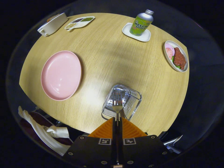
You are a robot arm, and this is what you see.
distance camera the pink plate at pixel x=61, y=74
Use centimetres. 25.9 centimetres.
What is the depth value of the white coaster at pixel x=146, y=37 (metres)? 0.270 metres.
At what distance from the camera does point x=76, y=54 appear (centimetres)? 26.8 centimetres.
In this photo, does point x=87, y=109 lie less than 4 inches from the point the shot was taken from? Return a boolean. False
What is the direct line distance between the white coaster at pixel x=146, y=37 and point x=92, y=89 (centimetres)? 35.9 centimetres.
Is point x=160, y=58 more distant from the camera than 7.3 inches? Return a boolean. True
